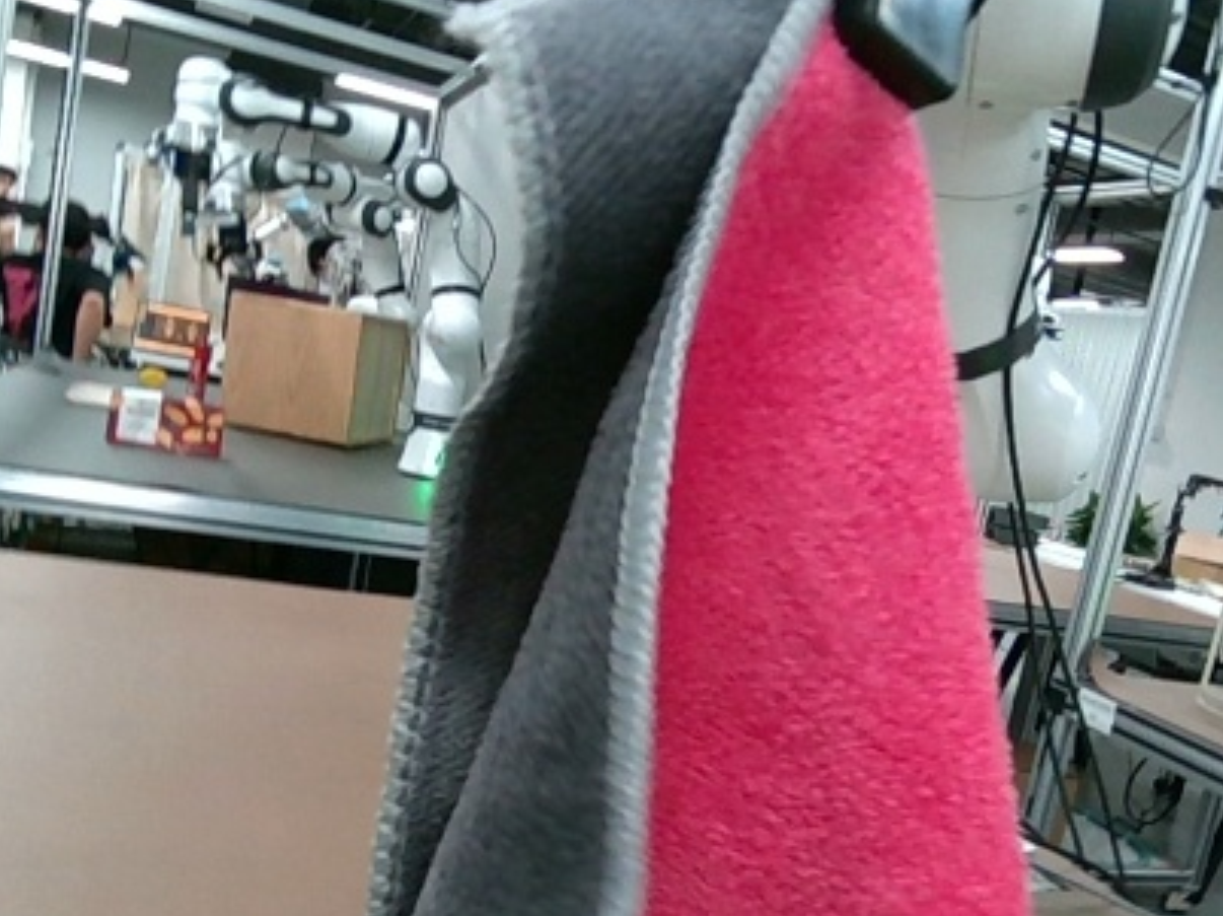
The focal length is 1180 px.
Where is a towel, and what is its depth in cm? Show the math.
Location: (740, 576)
Endpoints: (415, 607), (981, 591)
Span in pixels = sqrt((981 - 415)^2 + (607 - 591)^2) = 566 px
Real span ≈ 7.6 cm
Depth = focal length * real span / span in pixels = 1180 * 7.6 / 566 = 15.8 cm
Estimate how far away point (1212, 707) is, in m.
1.903
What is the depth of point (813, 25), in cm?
15.6
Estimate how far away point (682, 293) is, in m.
0.141
